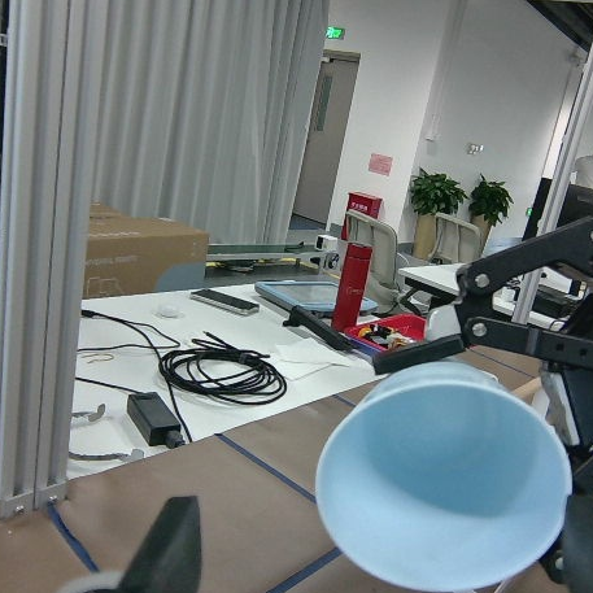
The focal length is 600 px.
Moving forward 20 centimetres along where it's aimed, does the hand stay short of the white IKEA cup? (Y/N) N
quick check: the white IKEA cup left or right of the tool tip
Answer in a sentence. The side of the gripper that the white IKEA cup is on is the right.
